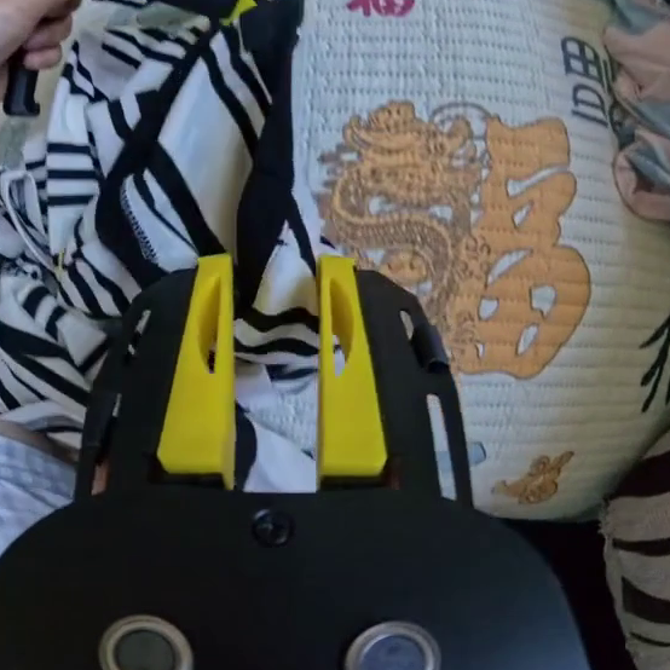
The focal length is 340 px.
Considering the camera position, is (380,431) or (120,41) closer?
(380,431)

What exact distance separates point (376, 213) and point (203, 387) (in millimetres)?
155

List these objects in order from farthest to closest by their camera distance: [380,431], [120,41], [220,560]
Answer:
[120,41], [380,431], [220,560]

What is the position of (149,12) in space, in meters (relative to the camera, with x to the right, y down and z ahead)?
(-0.137, -0.247, 0.155)

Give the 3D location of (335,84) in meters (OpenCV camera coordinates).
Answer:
(0.006, -0.154, 0.174)

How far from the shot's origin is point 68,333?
0.541 feet

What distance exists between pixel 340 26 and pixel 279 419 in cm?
26.9

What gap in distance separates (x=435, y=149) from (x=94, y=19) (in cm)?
31.2

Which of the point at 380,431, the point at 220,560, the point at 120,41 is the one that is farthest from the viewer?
the point at 120,41

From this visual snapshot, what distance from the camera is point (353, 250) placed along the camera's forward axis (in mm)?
198

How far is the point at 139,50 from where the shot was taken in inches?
5.83

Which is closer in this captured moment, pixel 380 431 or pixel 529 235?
pixel 380 431

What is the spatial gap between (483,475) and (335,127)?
252 mm

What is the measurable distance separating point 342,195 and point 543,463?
0.770 ft

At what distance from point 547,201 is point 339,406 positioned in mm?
193

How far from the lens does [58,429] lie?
19.1 cm

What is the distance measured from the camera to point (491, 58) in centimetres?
15.9

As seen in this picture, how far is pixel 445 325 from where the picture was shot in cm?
20.3

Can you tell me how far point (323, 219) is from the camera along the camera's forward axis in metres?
0.19

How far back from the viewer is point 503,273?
0.19m

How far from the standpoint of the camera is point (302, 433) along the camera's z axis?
0.23 meters

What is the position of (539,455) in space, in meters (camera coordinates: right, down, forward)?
(0.148, 0.090, 0.219)
